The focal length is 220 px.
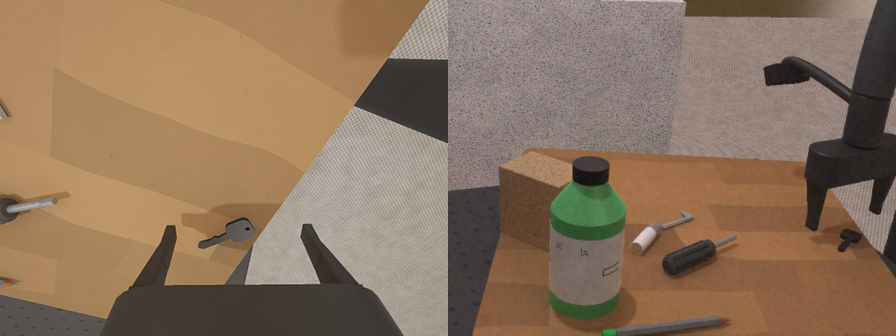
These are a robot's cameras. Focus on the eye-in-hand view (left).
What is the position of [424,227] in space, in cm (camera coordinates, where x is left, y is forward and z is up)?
(-106.6, 115.0, -31.9)

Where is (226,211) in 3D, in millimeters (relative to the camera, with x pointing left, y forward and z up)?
(-3, 176, -36)

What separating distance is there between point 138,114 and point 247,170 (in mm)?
84

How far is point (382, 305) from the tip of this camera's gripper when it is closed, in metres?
0.091

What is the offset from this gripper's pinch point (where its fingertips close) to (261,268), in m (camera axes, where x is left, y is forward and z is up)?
(-0.216, 1.141, -0.564)

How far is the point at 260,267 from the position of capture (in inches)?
51.17

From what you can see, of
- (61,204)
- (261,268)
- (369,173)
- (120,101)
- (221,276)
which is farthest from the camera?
(261,268)

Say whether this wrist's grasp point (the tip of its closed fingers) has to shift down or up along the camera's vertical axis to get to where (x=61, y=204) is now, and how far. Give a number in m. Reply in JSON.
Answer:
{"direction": "up", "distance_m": 0.019}

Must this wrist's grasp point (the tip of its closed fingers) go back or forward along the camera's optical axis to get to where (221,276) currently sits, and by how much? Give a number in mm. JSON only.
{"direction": "forward", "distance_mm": 50}

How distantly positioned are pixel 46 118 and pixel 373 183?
1208 mm

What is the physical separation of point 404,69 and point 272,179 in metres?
0.288

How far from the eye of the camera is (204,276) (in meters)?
0.215

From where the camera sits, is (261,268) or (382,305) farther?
(261,268)

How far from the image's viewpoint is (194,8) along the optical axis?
11.3 cm

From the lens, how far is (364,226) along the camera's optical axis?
114.6cm

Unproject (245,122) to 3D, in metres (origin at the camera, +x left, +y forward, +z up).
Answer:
(-0.014, 0.142, 0.030)

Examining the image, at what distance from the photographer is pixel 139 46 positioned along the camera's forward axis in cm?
12.1

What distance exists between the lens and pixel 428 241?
1195 millimetres

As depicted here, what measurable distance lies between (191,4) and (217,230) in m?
0.158

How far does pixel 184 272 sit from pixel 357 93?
0.207 meters

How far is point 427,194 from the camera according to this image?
41.36 inches

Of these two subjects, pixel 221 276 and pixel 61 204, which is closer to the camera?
pixel 61 204

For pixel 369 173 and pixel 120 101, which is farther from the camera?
pixel 369 173

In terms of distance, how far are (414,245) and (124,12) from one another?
1.654m

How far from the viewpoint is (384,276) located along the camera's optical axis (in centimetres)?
133.8

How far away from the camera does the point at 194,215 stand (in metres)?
0.179

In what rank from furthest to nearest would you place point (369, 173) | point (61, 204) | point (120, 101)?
point (369, 173) → point (61, 204) → point (120, 101)
